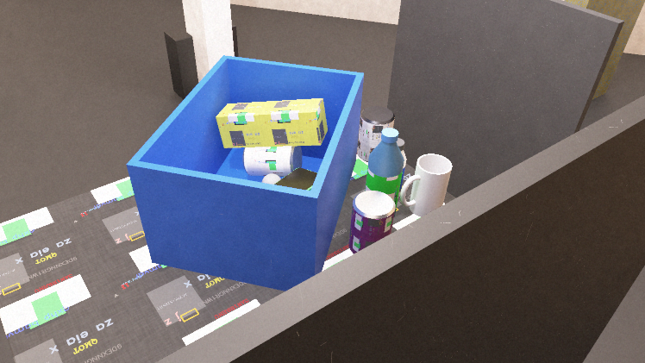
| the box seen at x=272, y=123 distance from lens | 102.1 cm |
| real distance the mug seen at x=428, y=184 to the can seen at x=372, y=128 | 19.8 cm |
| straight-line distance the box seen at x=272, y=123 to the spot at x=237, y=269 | 30.8 cm |
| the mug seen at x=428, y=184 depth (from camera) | 98.2 cm |
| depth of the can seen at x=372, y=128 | 111.1 cm |
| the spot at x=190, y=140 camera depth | 95.8 cm |
